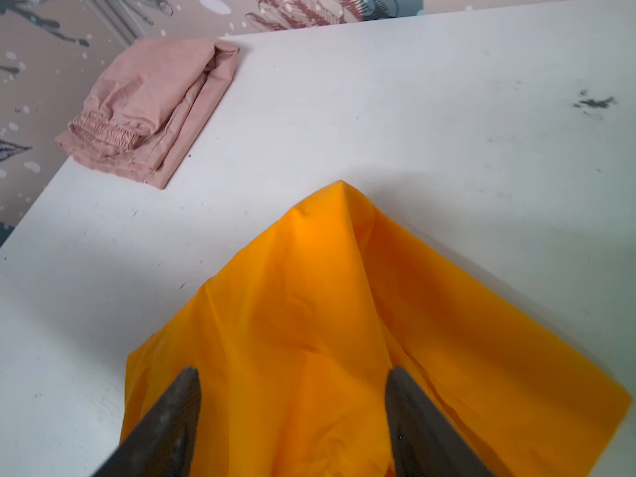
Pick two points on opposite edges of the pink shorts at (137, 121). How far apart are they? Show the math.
Physical span ~ 26.1 cm
Endpoints: (104, 172), (191, 39)
Span in pixels = sqrt((191 - 104)**2 + (172 - 39)**2) = 159 px
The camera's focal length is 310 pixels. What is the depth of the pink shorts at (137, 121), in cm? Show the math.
Depth = focal length * physical span / span in pixels = 310 * 26.1 / 159 = 50.9 cm
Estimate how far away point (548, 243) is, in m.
0.23
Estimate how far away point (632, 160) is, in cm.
23.9
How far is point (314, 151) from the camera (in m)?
0.37
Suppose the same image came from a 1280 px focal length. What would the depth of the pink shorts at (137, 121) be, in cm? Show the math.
Depth = focal length * physical span / span in pixels = 1280 * 26.1 / 159 = 210.1 cm
